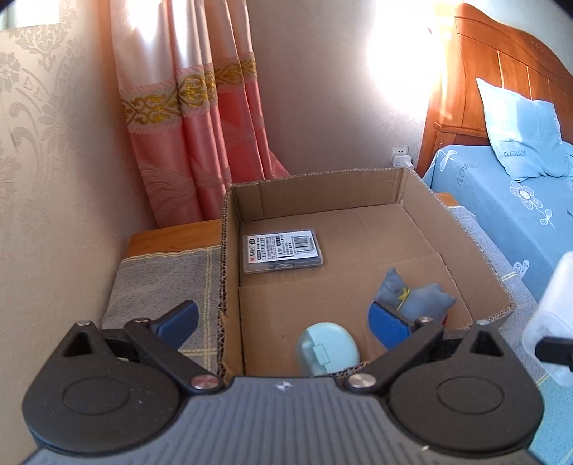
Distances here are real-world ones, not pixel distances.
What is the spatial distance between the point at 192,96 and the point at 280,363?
1.213ft

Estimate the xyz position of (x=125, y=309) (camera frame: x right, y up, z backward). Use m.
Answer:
(-0.187, -0.083, -0.270)

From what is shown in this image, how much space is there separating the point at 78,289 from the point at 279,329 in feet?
0.785

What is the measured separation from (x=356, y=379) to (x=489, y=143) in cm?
124.6

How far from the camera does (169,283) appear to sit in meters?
0.297

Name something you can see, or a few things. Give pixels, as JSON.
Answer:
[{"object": "wooden headboard", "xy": [501, 71]}]

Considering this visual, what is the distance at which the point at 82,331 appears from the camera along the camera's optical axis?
73 millimetres

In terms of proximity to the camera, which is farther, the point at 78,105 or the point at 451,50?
the point at 451,50

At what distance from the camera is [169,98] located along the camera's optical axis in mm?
325

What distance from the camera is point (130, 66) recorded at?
0.282 meters

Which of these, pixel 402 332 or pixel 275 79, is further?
pixel 275 79

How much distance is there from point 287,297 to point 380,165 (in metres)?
1.037

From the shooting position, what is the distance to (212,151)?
0.417 metres

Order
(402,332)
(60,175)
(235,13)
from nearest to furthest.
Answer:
(402,332) → (60,175) → (235,13)

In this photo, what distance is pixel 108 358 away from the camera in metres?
0.060

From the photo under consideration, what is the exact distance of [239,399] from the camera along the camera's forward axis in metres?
0.053

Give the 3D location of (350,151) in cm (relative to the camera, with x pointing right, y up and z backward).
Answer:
(28.1, 37.4, -105.6)

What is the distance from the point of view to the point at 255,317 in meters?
0.251
